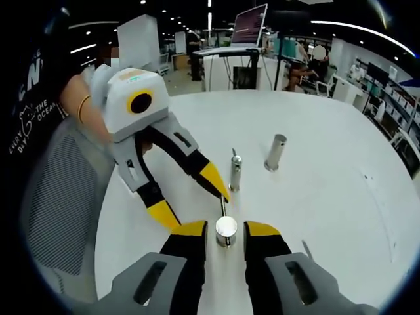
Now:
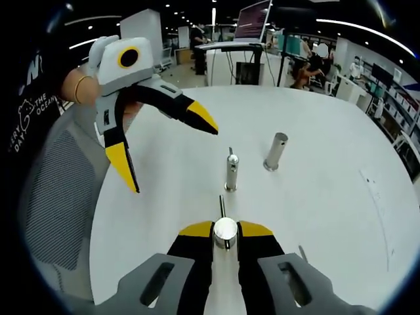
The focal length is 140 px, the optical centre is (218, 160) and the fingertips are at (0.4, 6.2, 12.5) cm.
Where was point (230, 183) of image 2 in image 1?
[234, 183]
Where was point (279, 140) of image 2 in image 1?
[279, 141]
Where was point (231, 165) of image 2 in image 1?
[236, 165]
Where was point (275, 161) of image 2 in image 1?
[276, 161]
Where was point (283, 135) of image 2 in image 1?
[282, 136]
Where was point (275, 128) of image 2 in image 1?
[274, 130]
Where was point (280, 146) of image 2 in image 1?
[280, 147]
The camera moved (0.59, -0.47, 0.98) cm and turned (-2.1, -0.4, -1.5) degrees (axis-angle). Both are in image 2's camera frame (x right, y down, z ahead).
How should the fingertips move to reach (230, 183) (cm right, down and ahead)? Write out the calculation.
Same point in image 1: (234, 183)
Lens distortion: small
With the camera's turn undone = (234, 183) rotated by (2.1, 0.4, 1.5) degrees = (234, 178)
Shift in y = 178 - 183 = -5 px, too small to triangulate
Estimated depth ≈ 18.3 cm
Right of the camera = (x - centre x) · depth / focal length = (230 - 218) · 18.3 / 140 = 1.6 cm
Down from the camera = (y - centre y) · depth / focal length = (183 - 160) · 18.3 / 140 = 3.0 cm
From the fingertips = (right, down, depth) - fingertips = (1.6, 3.0, 18.3) - (0.4, 6.2, 12.5) = (1.2, -3.2, 5.8) cm
Between the fingers? no
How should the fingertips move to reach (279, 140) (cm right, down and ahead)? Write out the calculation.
Same point in image 1: (279, 141)
Lens distortion: small
With the camera's turn undone = (279, 141) rotated by (2.1, 0.4, 1.5) degrees = (281, 137)
Shift in y = 137 - 140 = -3 px, too small to triangulate
Estimated depth ≈ 17.6 cm
Right of the camera ≈ 8.3 cm
Down from the camera ≈ -2.8 cm
From the fingertips = (right, down, depth) - fingertips = (8.3, -2.8, 17.6) - (0.4, 6.2, 12.5) = (7.9, -9.0, 5.1) cm
Between the fingers? no
